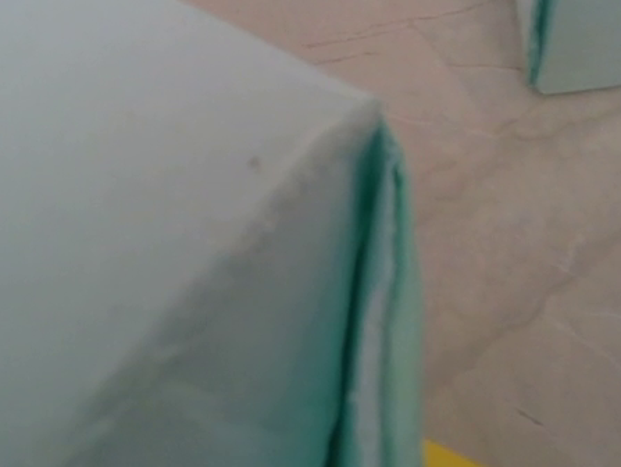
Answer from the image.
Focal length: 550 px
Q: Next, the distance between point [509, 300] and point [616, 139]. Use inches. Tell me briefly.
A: Around 1.7 inches.
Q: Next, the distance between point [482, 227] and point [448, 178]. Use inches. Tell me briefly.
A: Around 0.6 inches.
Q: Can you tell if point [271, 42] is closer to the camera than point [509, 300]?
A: No.
